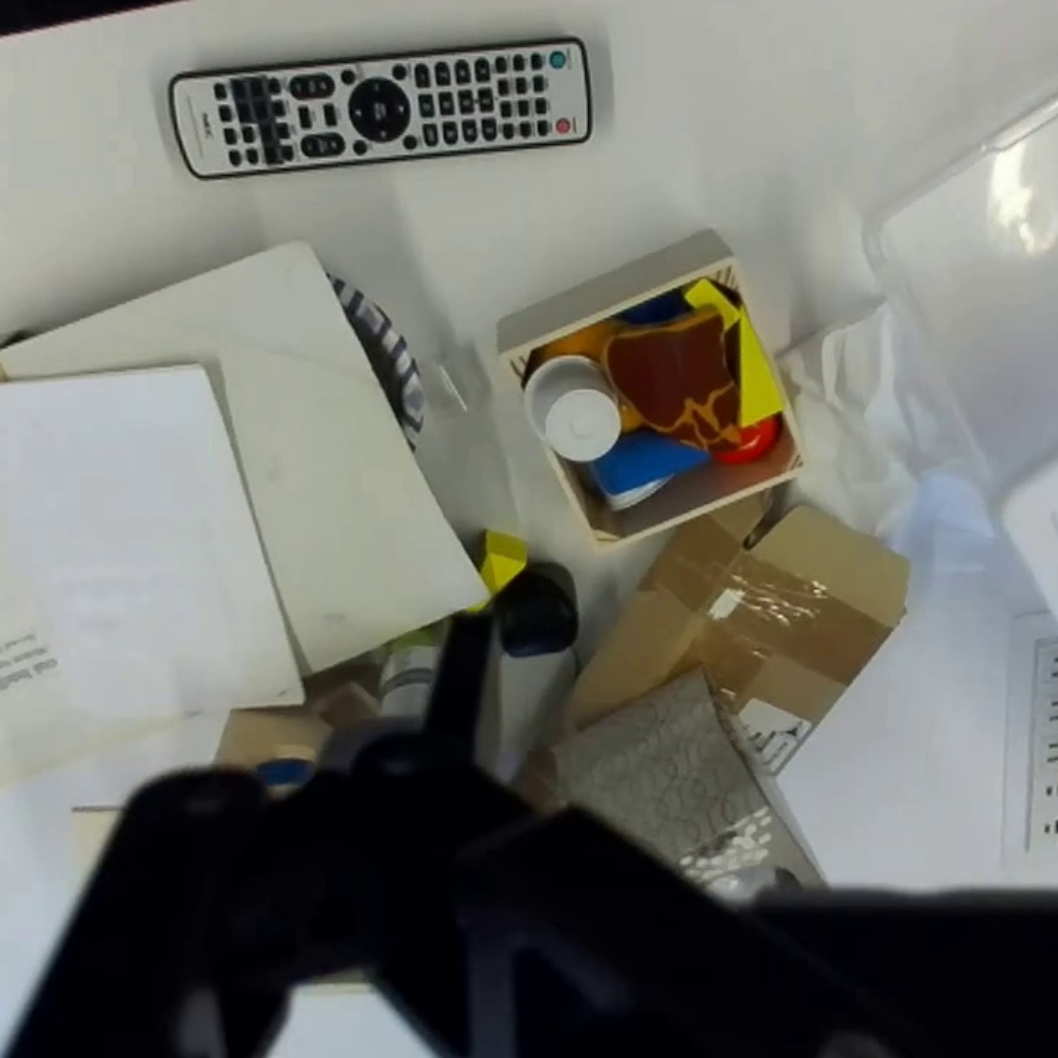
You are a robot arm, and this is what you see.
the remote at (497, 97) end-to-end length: 20.4cm
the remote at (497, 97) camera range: 53.8cm
